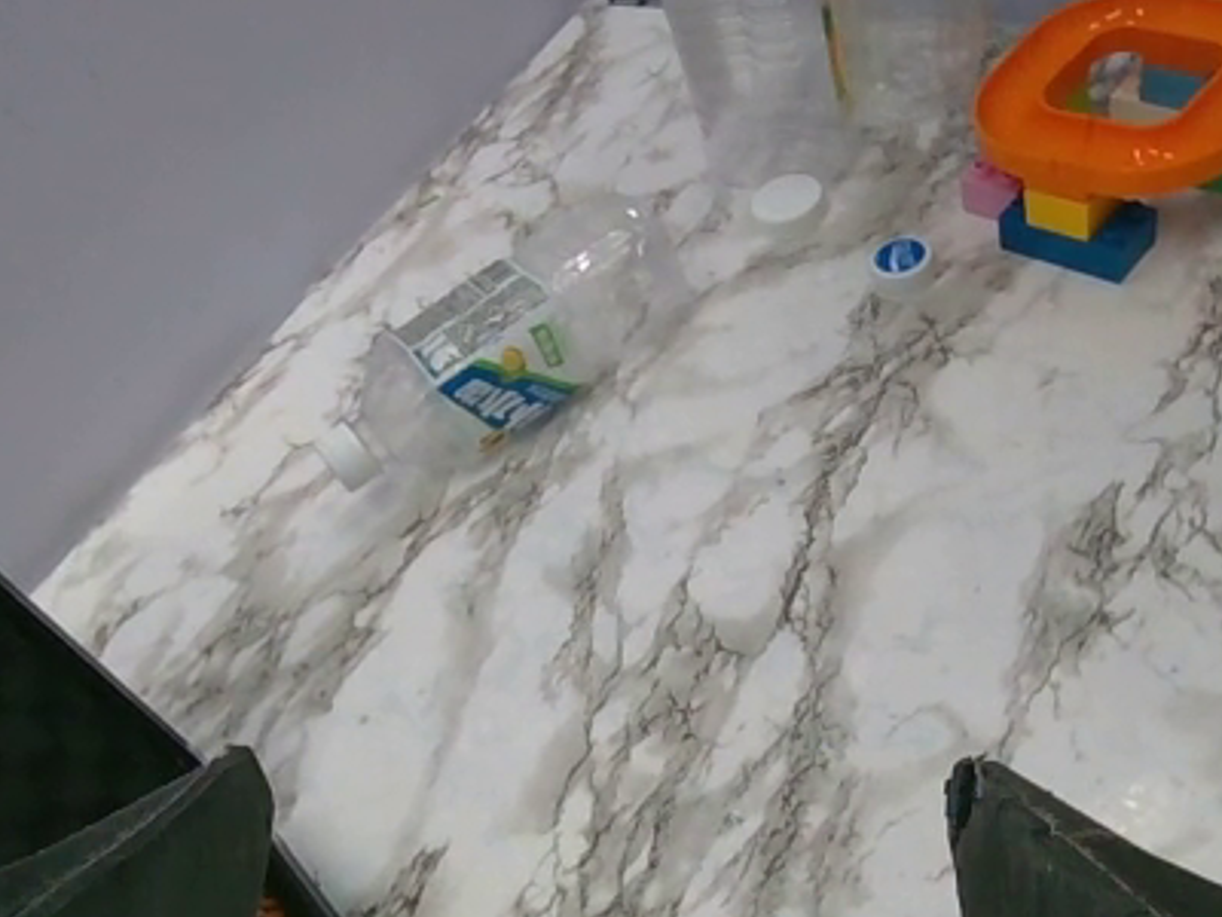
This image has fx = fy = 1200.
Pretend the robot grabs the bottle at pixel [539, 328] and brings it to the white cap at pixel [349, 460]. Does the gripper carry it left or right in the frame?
Left.
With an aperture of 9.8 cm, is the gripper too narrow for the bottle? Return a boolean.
False
